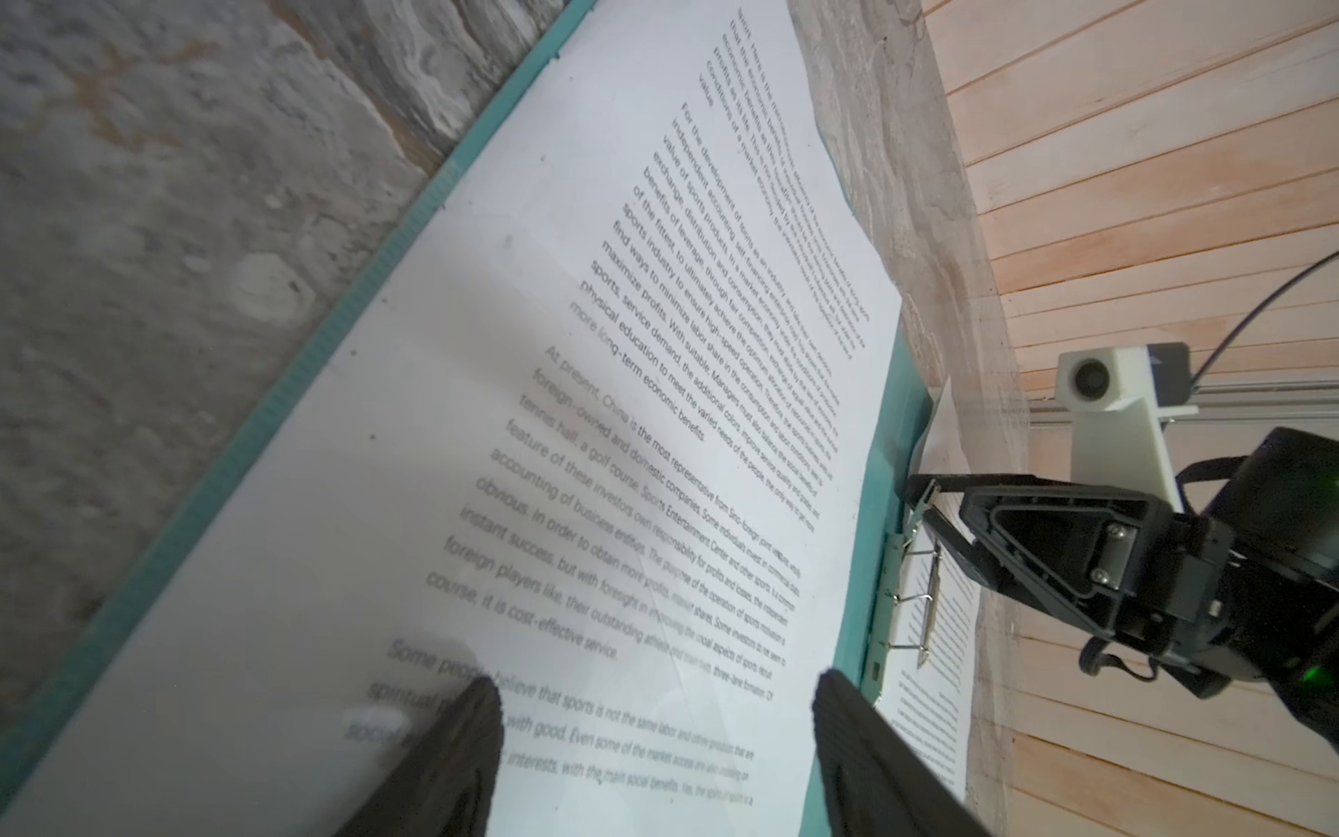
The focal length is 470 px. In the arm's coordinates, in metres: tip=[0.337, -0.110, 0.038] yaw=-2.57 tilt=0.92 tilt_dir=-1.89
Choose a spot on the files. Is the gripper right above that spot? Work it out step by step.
Files: pixel (580, 435)
Spot straight below the gripper: (573, 662)
Offset right in the image ≈ 0.000 m
Offset up in the image ≈ 0.050 m
Image right, in the arm's axes = (cos(yaw), sin(yaw)) = (cos(-2.57), sin(-2.57)) = (-0.841, -0.541)
Image up, in the arm's axes = (-sin(yaw), cos(yaw)) = (0.541, -0.841)
Move = offset right × image right + offset up × image up = 0.000 × (-0.841, -0.541) + 0.050 × (0.541, -0.841) = (0.027, -0.042) m
Target = tip + move = (0.337, -0.110) + (0.027, -0.042) = (0.364, -0.152) m
Distance to move = √(0.027² + (-0.042)²) = 0.050 m
Lined up (within 0.02 m)? 0.050 ≥ 0.02, so no
